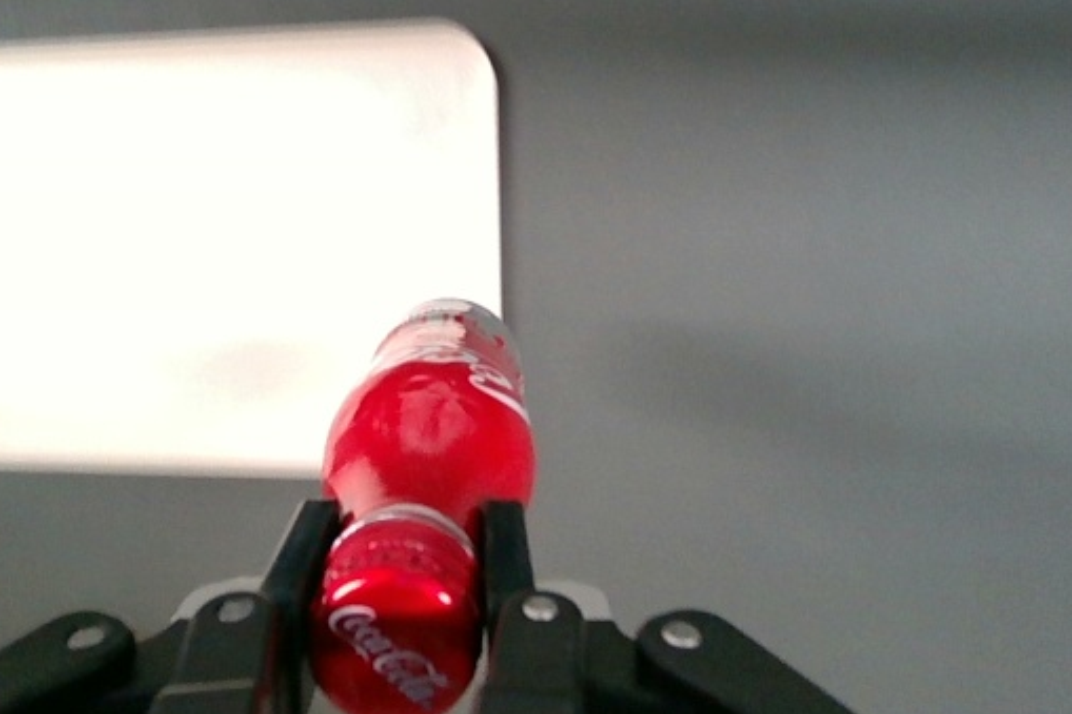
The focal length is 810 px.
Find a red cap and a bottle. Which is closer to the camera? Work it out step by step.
Red cap: pixel (394, 609), depth ≈ 11.7 cm
Bottle: pixel (428, 441), depth ≈ 15.7 cm
Compare the depths: 11.7 < 15.7
Answer: red cap
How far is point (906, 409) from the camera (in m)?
0.47
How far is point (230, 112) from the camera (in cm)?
49.1
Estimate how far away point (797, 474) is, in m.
0.49
